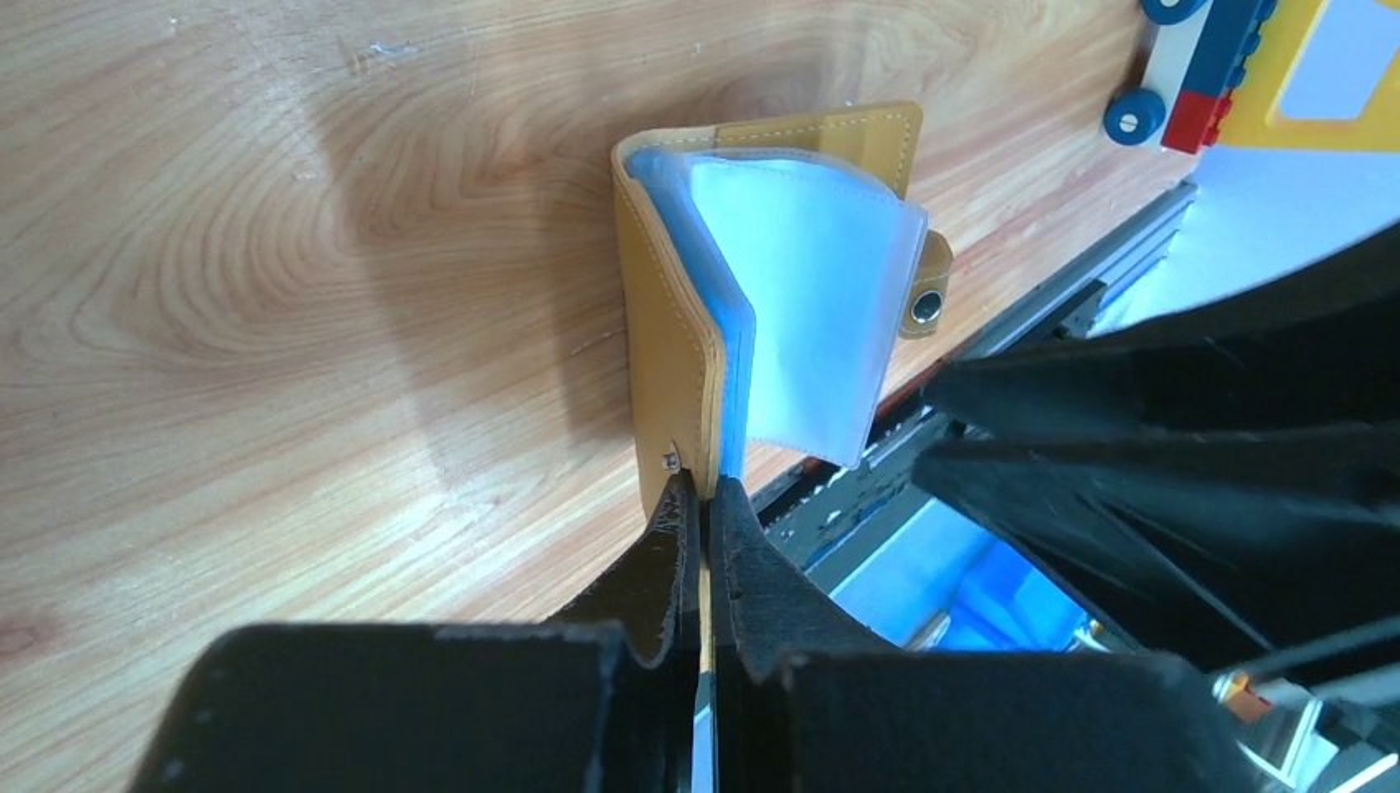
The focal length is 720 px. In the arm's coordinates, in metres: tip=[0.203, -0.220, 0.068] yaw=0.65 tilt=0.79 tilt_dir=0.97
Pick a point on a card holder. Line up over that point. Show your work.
Card holder: pixel (732, 172)
Going straight down, the gripper lands at: (539, 360)
Offset right in the picture ≈ 0.039 m
Offset up in the picture ≈ 0.048 m
Picture right, in the arm's axes = (cos(yaw), sin(yaw)) = (cos(0.65), sin(0.65)) = (0.796, 0.605)
Picture up, in the arm's axes = (-sin(yaw), cos(yaw)) = (-0.605, 0.796)
Move = offset right × picture right + offset up × picture up = 0.039 × (0.796, 0.605) + 0.048 × (-0.605, 0.796) = (0.002, 0.062) m
New position = tip + move = (0.203, -0.220) + (0.002, 0.062) = (0.205, -0.158) m
Length of the move = √(0.002² + 0.062²) = 0.062 m
Lined up to begin with (within 0.02 m)? 0.062 ≥ 0.02, so no
